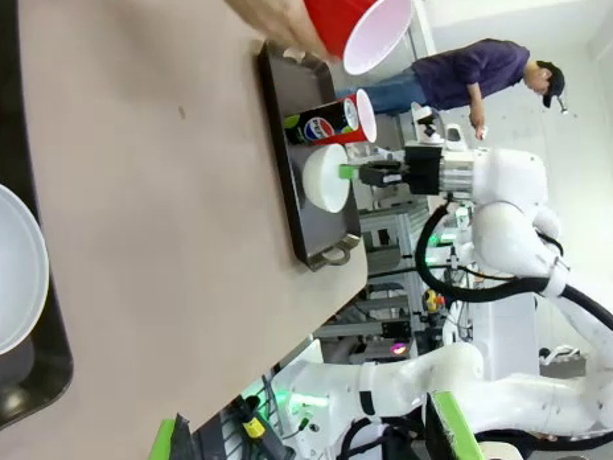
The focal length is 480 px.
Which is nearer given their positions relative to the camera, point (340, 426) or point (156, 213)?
point (156, 213)

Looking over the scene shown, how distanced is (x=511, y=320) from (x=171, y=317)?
204.6 cm

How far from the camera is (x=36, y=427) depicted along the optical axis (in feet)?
1.080

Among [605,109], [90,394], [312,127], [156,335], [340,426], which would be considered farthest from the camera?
[605,109]

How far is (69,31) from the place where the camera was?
1.343 feet

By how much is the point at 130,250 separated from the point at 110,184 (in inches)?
2.74

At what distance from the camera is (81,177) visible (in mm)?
414

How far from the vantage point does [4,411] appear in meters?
0.293

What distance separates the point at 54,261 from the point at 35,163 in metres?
0.085

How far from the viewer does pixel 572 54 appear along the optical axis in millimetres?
3706

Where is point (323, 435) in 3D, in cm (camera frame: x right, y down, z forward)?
(4.0, 43.6, 95.8)

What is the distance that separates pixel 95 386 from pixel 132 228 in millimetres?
165

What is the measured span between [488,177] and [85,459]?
585 millimetres

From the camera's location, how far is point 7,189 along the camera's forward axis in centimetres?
28.8

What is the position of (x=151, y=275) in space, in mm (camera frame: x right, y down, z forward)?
(-162, 48, 483)

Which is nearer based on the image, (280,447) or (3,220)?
(3,220)

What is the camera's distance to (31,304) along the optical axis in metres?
0.304

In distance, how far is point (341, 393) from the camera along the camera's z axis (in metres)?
0.916

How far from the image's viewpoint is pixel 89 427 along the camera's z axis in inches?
14.86

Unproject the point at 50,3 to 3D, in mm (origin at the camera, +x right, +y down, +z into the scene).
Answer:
(-244, -223, 383)

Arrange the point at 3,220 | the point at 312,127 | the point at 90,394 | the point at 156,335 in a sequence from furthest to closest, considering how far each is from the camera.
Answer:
the point at 312,127
the point at 156,335
the point at 90,394
the point at 3,220

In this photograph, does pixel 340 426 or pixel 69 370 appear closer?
pixel 69 370

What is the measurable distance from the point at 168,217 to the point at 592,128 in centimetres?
440.5
